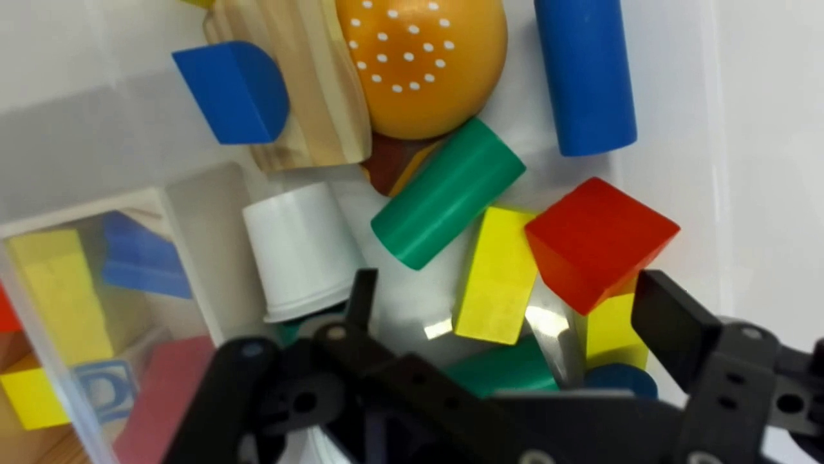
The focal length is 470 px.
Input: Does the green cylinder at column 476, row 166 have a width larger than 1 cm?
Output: yes
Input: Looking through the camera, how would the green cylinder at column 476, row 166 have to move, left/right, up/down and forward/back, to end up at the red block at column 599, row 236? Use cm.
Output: 4.7 to the right, then 2.6 down, then 0.4 forward
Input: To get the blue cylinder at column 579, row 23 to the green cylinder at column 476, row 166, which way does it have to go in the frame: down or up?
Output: down
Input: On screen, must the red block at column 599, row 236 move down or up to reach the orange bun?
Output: up
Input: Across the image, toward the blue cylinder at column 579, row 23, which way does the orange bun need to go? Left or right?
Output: right
